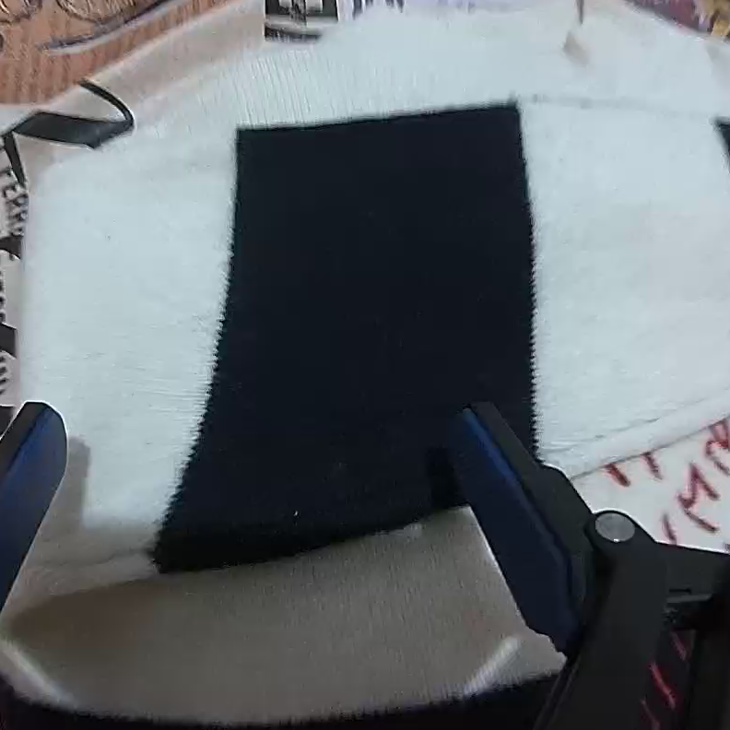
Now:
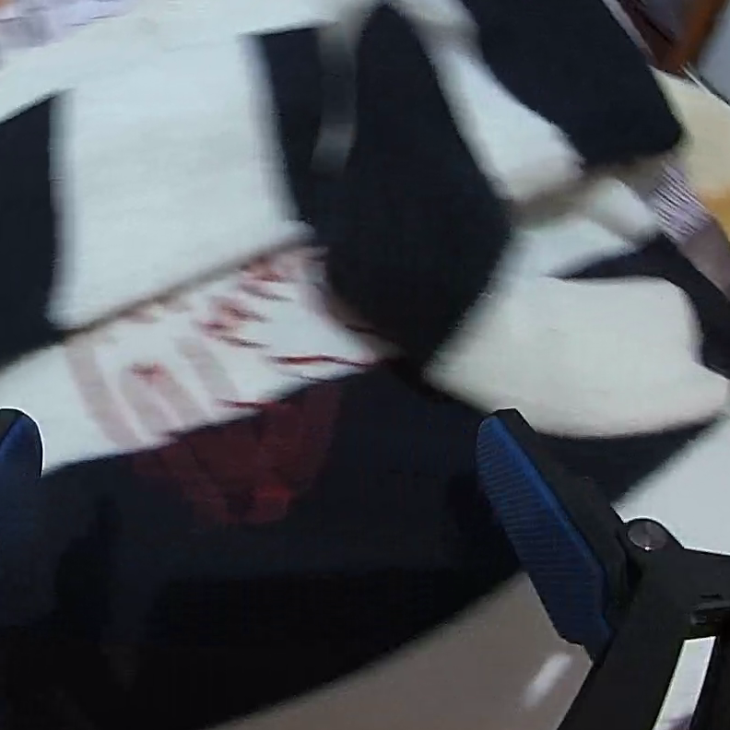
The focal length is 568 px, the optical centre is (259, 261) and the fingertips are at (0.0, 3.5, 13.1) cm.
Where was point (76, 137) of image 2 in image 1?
[538, 187]
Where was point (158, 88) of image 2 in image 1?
[632, 154]
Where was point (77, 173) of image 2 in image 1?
[544, 245]
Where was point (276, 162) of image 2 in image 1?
out of view
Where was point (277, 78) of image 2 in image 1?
out of view
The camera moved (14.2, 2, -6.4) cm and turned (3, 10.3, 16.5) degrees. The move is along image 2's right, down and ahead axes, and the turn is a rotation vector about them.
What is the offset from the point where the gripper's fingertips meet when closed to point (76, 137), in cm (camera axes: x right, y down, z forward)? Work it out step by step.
Same point in image 1: (538, 187)
Lens distortion: too large to triangulate
Depth by eye ≈ 25.8 cm
Right of the camera ≈ -8.7 cm
Down from the camera ≈ -5.9 cm
Offset = (right, down, depth) - fingertips = (-8.7, -5.9, 25.8) - (0.0, 3.5, 13.1) = (-8.7, -9.4, 12.7) cm
Between the fingers? no
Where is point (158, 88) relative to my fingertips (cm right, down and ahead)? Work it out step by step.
Same point in image 1: (632, 154)
Lens distortion: too large to triangulate
Depth by eye ≈ 26.9 cm
Right of the camera ≈ -5.0 cm
Down from the camera ≈ -8.6 cm
Offset = (right, down, depth) - fingertips = (-5.0, -8.6, 26.9) - (0.0, 3.5, 13.1) = (-5.0, -12.1, 13.8) cm
Between the fingers? no
